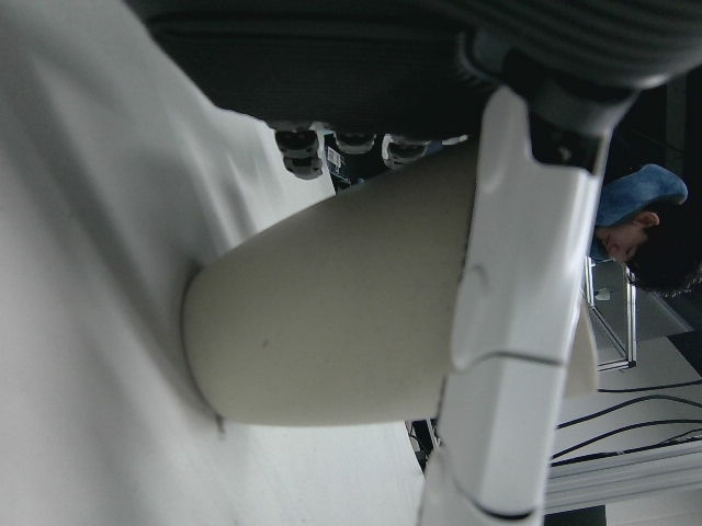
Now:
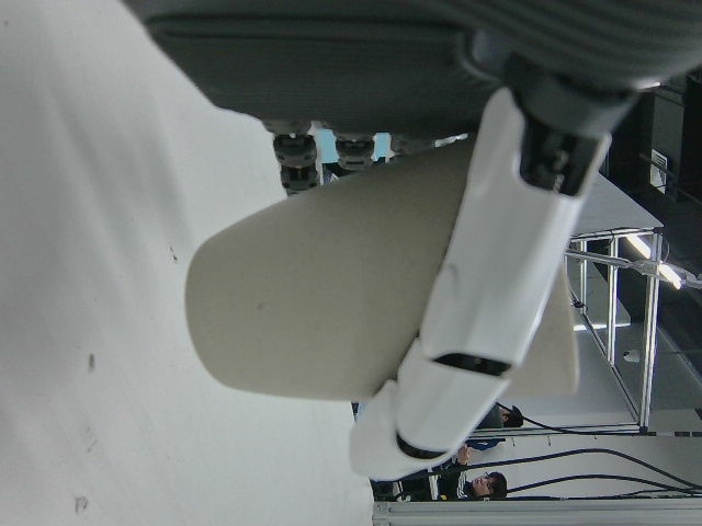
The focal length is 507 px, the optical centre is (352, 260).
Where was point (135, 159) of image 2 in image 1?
[202, 134]
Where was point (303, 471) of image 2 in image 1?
[386, 481]
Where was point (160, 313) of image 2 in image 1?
hidden
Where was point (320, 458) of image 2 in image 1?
[392, 460]
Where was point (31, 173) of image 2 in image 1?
[107, 160]
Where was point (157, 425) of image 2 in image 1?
[288, 483]
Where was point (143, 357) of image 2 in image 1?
hidden
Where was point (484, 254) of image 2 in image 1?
moved
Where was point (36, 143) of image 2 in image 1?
[104, 112]
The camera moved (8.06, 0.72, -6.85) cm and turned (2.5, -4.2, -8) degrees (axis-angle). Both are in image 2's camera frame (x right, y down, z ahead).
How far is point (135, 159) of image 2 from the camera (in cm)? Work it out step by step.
Same point in image 1: (202, 134)
Lens distortion: small
Corrected for the turn = (202, 134) rotated by (-2.5, 4.2, 8) degrees = (260, 143)
Parallax in x = 260 − 135 = 125 px
Pixels from centre = 260 − 352 = -92 px
Depth = (focal length × move right − pixels from centre × move ahead) ÷ parallax = (507 × 8.06 − (-92) × (-6.85)) ÷ 125 = (4086.42 − 630.2) ÷ 125 = 3456.22 ÷ 125 = 27.6 cm
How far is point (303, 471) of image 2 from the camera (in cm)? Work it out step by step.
Same point in image 1: (386, 481)
Lens distortion: small
Corrected for the turn = (386, 481) rotated by (-2.5, 4.2, 8) degrees = (391, 514)
Parallax in x = 391 − 303 = 88 px
Pixels from centre = 391 − 352 = 39 px
Depth = (focal length × move right − pixels from centre × move ahead) ÷ parallax = (507 × 8.06 − 39 × (-6.85)) ÷ 88 = (4086.42 − (-267.15)) ÷ 88 = 4353.57 ÷ 88 = 49.5 cm
